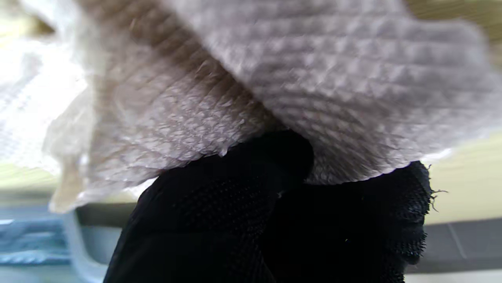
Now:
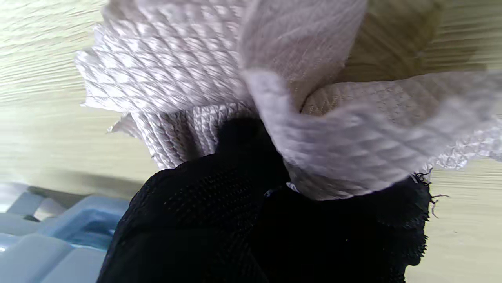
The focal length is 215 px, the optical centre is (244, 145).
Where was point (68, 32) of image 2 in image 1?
out of view
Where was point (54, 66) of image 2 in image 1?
out of view
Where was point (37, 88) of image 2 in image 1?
out of view
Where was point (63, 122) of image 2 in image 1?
out of view
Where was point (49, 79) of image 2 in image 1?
out of view
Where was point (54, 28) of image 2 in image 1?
out of view
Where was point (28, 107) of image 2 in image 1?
out of view
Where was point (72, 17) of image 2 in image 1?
out of view
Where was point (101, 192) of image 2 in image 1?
out of view
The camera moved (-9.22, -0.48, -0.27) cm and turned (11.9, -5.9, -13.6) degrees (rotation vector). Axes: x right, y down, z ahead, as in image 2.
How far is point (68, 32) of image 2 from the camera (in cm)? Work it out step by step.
Same point in image 1: out of view, so can't triangulate
Depth by eye ≈ 9.0 cm
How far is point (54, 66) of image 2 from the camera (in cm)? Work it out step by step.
Same point in image 1: out of view, so can't triangulate
Depth by eye ≈ 10.6 cm
